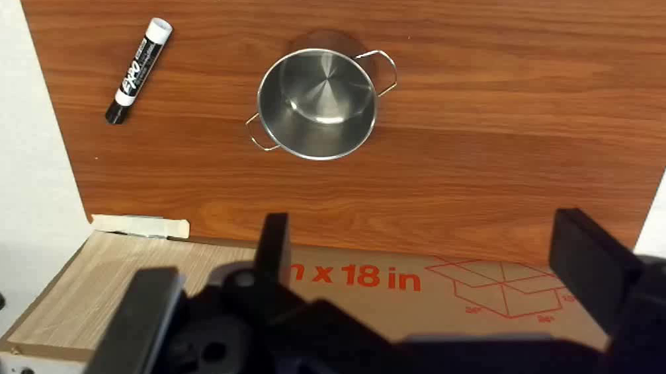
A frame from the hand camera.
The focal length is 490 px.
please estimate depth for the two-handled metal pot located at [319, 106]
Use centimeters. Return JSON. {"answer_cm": 43.8}
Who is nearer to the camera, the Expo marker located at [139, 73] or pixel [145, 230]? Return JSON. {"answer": "Expo marker located at [139, 73]"}
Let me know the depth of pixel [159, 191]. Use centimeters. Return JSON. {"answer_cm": 53.3}
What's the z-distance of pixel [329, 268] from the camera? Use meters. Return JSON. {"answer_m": 0.516}
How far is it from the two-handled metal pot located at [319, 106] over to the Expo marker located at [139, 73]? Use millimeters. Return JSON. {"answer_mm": 167}
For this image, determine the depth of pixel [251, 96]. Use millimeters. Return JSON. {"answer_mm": 458}
